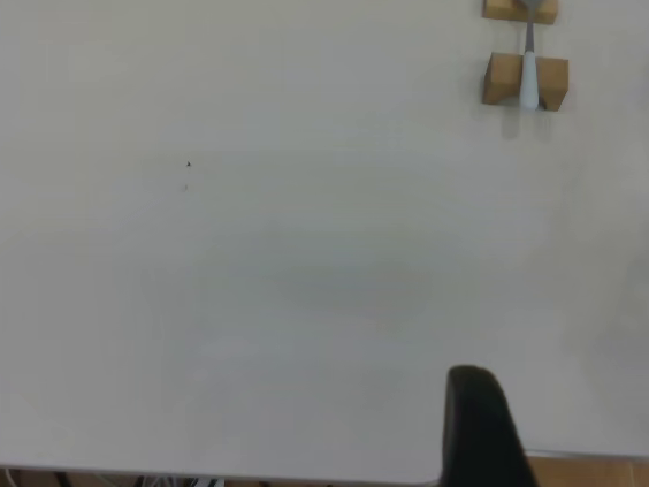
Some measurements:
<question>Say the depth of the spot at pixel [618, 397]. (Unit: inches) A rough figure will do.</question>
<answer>19 inches</answer>
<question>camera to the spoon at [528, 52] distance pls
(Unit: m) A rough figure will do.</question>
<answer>0.55 metres</answer>
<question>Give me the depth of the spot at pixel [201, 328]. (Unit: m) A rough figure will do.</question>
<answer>0.50 metres</answer>
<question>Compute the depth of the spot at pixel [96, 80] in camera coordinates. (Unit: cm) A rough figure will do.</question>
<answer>60 centimetres</answer>
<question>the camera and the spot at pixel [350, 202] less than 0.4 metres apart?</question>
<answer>no</answer>
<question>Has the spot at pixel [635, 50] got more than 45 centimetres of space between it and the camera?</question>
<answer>yes</answer>
